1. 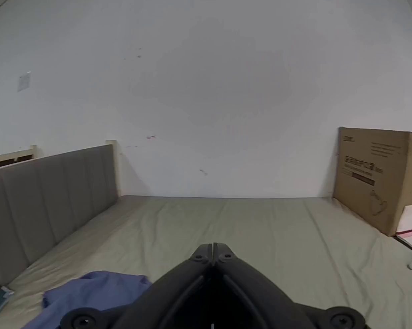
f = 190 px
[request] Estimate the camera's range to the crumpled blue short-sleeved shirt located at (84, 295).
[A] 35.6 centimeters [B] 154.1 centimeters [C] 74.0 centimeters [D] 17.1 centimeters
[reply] A
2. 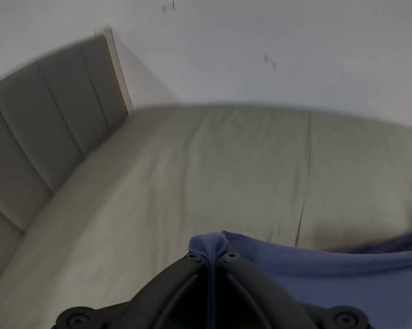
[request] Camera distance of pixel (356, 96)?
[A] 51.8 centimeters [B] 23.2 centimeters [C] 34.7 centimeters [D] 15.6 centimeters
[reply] A
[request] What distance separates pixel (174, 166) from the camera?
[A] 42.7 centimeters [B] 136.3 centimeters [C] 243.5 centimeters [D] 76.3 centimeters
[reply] A
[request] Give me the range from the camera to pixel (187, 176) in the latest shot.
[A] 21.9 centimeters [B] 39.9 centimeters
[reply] B
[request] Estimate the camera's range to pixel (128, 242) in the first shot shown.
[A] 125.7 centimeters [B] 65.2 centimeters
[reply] B
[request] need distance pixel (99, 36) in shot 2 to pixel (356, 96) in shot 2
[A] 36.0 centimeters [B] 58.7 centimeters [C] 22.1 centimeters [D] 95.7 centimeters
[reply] D
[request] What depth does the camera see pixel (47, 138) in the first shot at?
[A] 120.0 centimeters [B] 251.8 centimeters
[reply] A
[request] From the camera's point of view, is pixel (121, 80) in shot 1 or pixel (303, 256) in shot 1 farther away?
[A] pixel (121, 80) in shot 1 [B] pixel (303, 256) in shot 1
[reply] A
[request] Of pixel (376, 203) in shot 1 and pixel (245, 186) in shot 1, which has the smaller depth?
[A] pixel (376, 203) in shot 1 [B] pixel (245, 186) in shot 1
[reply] A
